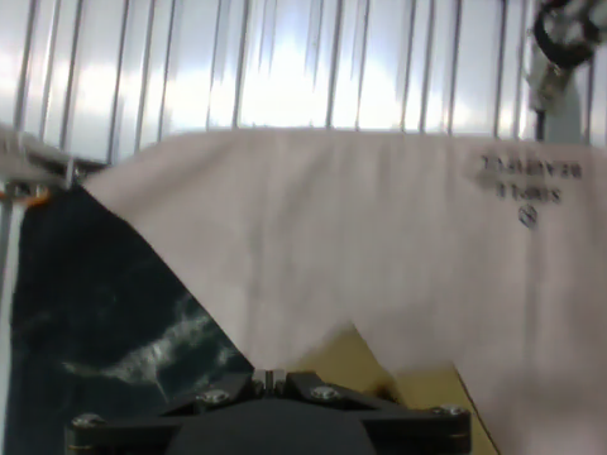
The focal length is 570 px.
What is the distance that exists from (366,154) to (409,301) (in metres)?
0.126

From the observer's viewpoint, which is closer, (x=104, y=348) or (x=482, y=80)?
(x=104, y=348)

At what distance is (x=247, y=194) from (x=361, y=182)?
3.73 inches

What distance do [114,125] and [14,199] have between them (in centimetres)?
10.0

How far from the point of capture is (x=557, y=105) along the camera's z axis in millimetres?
491

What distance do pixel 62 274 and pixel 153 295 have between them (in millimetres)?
74

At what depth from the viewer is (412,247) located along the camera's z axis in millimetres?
475

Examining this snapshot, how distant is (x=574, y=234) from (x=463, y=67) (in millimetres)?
166

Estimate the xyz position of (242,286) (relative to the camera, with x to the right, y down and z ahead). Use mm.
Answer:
(-50, 48, 465)

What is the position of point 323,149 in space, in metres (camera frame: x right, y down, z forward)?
(0.016, -0.065, 0.474)

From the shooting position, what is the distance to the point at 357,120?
0.481 meters

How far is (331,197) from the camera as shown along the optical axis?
473 mm

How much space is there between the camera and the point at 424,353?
1.546ft

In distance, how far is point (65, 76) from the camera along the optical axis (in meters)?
0.467

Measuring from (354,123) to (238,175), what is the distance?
0.107 meters

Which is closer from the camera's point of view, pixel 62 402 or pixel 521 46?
pixel 62 402

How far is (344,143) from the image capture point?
1.562 feet

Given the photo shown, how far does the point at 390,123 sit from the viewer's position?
48.3 centimetres

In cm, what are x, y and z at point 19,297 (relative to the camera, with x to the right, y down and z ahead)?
(-22.6, 5.6, 44.9)

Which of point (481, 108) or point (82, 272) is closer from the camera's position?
point (82, 272)

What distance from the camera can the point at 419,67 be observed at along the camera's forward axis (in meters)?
0.487
